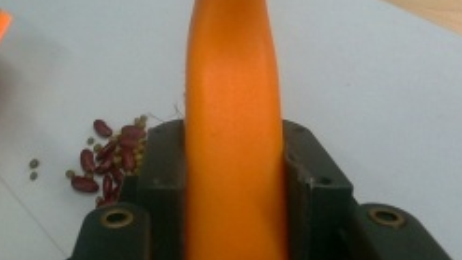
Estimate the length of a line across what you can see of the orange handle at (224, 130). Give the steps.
Physical size ≈ 2.1 cm
Edges: (186, 130), (281, 130)
Size in the image = 281 - 186 = 95 px
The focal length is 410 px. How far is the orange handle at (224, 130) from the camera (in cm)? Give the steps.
Distance = focal length × physical size / size in the image = 410 × 2.1 / 95 = 9.1 cm
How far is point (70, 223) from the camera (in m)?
0.218
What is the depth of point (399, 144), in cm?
24.3
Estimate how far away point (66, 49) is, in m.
0.298
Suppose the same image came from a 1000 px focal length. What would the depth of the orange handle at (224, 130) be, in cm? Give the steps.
Distance = focal length × physical size / size in the image = 1000 × 2.1 / 95 = 22.1 cm
